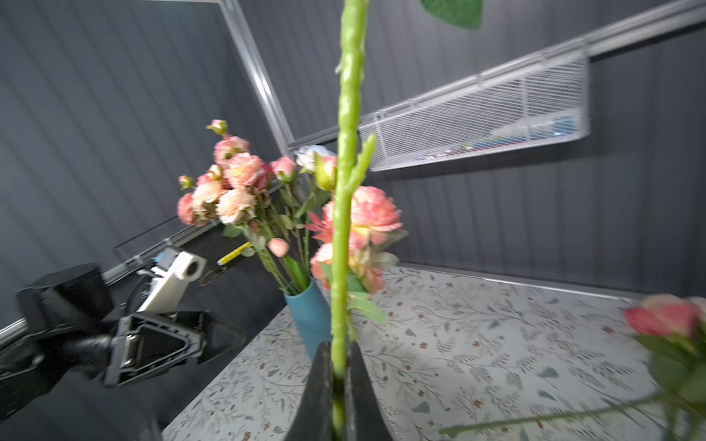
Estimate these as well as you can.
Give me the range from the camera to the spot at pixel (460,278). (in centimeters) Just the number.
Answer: 69.2
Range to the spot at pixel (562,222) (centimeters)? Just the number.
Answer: 52.9
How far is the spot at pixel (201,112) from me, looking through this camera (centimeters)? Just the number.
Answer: 75.5
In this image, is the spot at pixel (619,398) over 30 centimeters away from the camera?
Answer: Yes.
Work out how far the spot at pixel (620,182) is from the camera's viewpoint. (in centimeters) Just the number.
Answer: 44.5
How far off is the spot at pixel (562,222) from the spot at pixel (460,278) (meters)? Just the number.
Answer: 0.263
